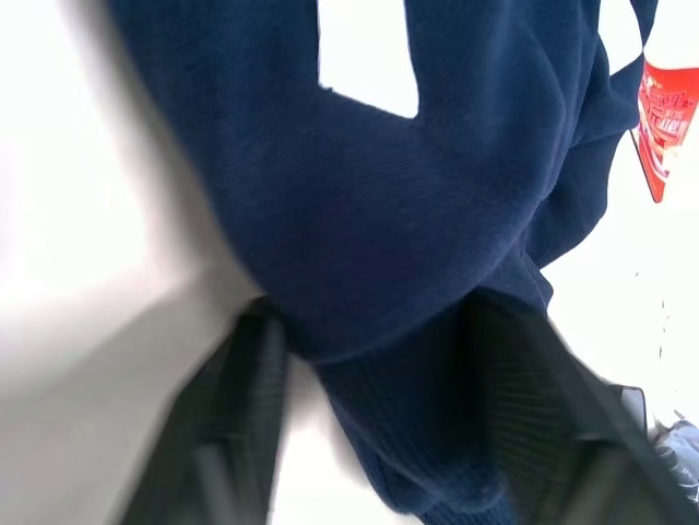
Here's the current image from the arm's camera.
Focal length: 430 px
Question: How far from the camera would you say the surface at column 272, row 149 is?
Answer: 7.7 cm

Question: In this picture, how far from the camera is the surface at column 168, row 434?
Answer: 6.0 cm

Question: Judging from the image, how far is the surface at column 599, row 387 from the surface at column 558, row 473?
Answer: 1.4 cm

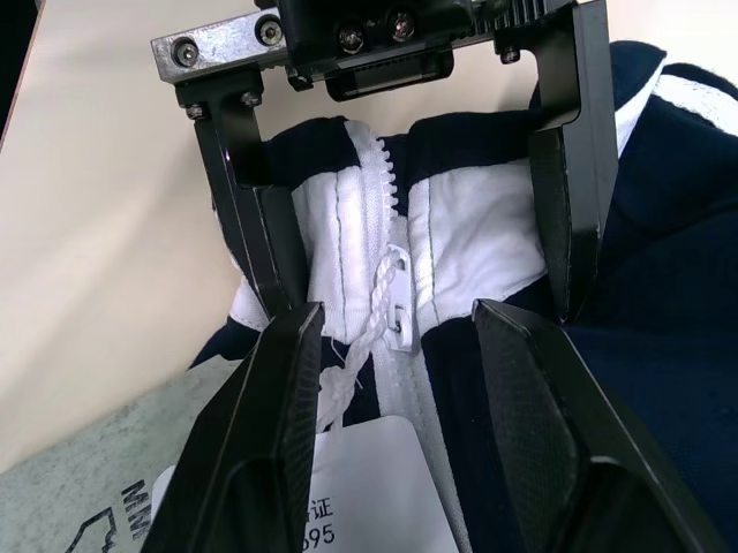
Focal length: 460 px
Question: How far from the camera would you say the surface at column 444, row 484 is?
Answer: 10.4 cm

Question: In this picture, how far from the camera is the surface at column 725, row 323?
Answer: 8.9 cm

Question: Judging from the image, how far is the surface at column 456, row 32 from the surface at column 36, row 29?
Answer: 22.7 cm

